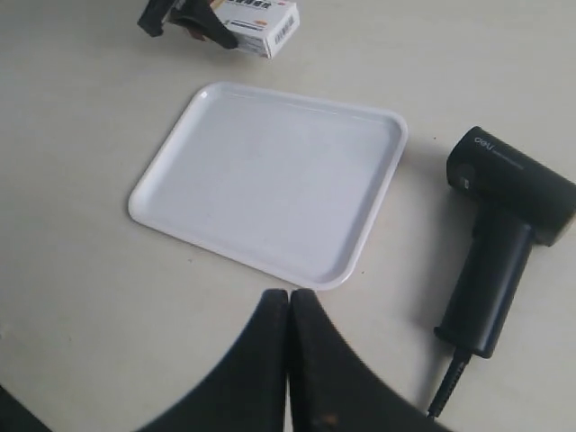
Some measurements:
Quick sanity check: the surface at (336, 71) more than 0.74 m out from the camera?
no
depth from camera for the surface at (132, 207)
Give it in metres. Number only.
0.481
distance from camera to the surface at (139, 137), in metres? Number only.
0.538
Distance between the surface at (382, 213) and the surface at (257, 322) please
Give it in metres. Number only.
0.319
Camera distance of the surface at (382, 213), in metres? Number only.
0.401
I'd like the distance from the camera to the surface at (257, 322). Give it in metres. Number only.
0.096
